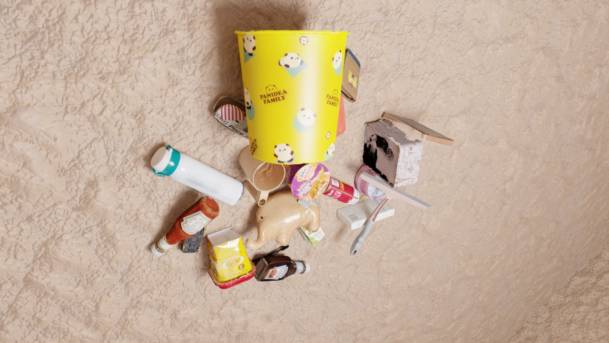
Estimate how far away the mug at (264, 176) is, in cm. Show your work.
Opposite edges: (240, 152), (280, 185)
Real span parallel to the image plane ≈ 12.7 cm
Apparent span = √((280 - 240)² + (185 - 152)²) = 52 px
Focal length ≈ 440 px
Depth = focal length × real span / apparent span = 440 × 12.7 / 52 = 107.5 cm
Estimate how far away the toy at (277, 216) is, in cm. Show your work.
Opposite edges: (244, 243), (318, 206)
Real span parallel to the image plane ≈ 22.0 cm
Apparent span = √((318 - 244)² + (243 - 206)²) = 83 px
Depth = focal length × real span / apparent span = 440 × 22.0 / 83 = 116.6 cm
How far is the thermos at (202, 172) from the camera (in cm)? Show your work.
Opposite edges: (153, 155), (239, 200)
Real span parallel to the image plane ≈ 22.8 cm
Apparent span = √((239 - 153)² + (200 - 155)²) = 97 px
Depth = focal length × real span / apparent span = 440 × 22.8 / 97 = 103.4 cm
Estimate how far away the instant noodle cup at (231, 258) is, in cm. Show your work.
Opposite edges: (214, 232), (238, 283)
Real span parallel to the image plane ≈ 15.0 cm
Apparent span = √((238 - 214)² + (283 - 232)²) = 56 px
Depth = focal length × real span / apparent span = 440 × 15.0 / 56 = 117.9 cm
